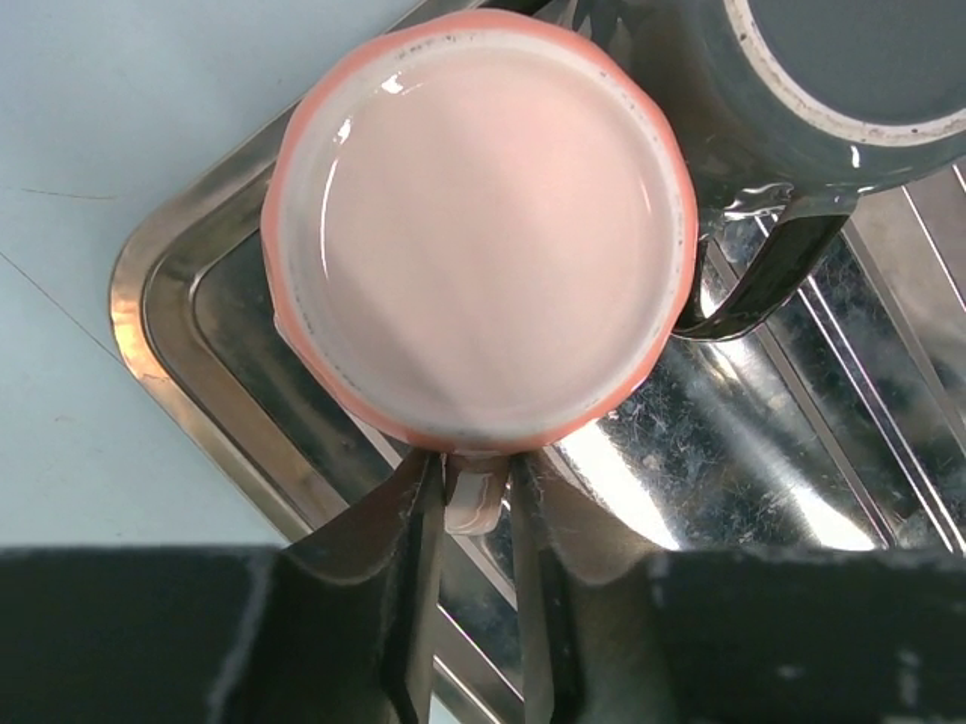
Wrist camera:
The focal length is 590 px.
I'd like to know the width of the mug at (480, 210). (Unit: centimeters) 7.8
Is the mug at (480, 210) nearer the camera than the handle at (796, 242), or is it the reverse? mug
